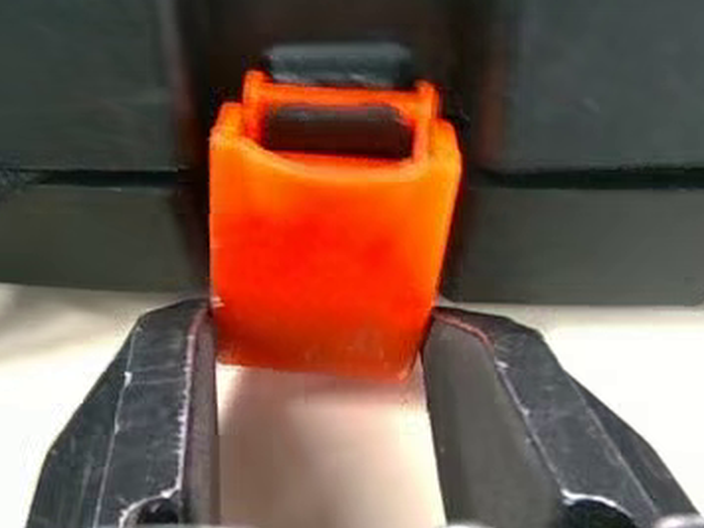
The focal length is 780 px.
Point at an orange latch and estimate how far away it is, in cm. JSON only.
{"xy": [333, 178], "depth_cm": 8.3}
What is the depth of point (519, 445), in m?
0.069
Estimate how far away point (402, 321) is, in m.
0.095
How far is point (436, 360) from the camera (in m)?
0.098
